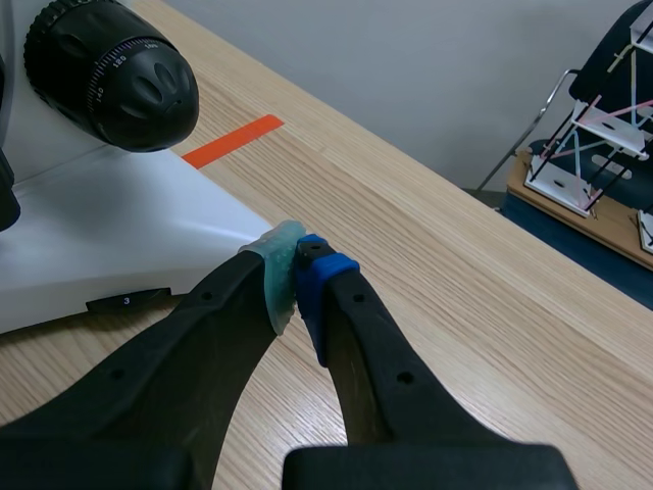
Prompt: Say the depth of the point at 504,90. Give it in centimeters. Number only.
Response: 110.6

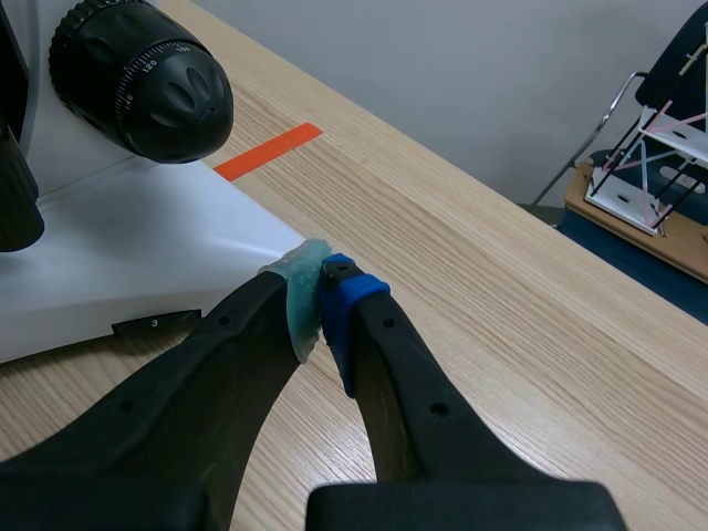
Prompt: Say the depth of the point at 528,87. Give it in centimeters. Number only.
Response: 110.6

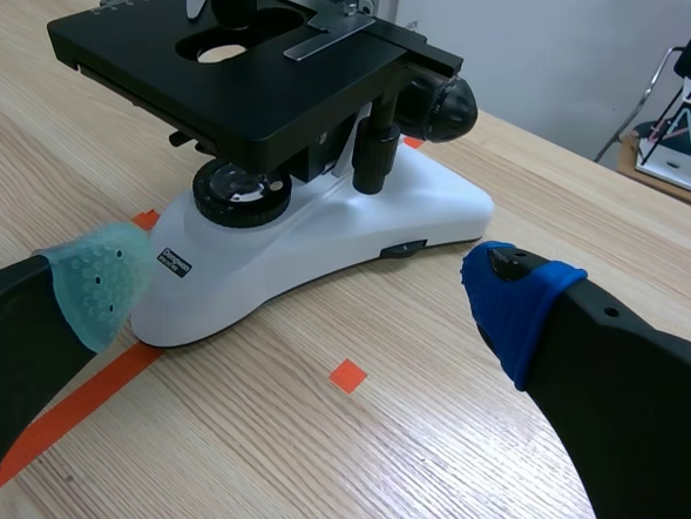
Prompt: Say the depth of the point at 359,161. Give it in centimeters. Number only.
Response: 30.2

